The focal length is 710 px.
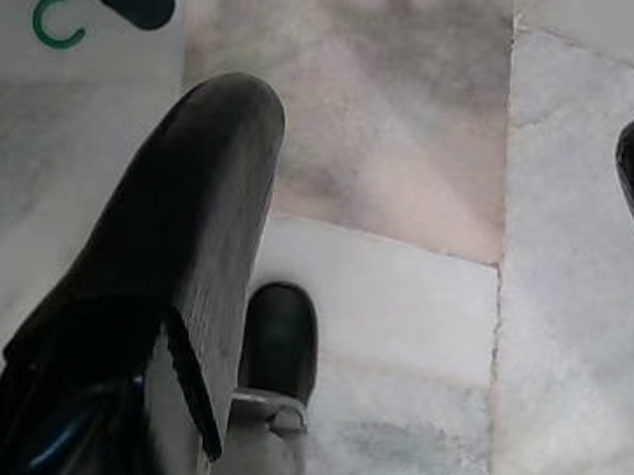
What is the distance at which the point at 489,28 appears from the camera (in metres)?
0.644

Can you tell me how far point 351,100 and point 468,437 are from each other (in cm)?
32.5

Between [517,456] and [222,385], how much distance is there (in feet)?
2.111

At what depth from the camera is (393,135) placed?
649mm

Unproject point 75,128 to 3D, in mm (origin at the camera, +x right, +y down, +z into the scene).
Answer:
(-220, -101, 653)

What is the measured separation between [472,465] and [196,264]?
646 millimetres

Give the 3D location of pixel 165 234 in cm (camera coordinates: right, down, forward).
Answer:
(-1.4, 0.0, 6.6)

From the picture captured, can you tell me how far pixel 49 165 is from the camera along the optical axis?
0.654 m

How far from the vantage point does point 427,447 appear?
65.8 centimetres

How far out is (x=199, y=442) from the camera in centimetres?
7.1

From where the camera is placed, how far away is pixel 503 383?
0.655 meters

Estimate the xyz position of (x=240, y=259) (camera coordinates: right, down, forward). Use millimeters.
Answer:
(-8, 2, 80)

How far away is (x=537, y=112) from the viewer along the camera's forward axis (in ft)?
2.121

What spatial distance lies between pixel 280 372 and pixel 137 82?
29.2cm

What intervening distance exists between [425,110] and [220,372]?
1.965ft

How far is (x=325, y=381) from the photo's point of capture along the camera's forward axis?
65.7 cm

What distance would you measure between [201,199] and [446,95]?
60.6 cm

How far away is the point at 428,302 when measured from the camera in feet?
2.142
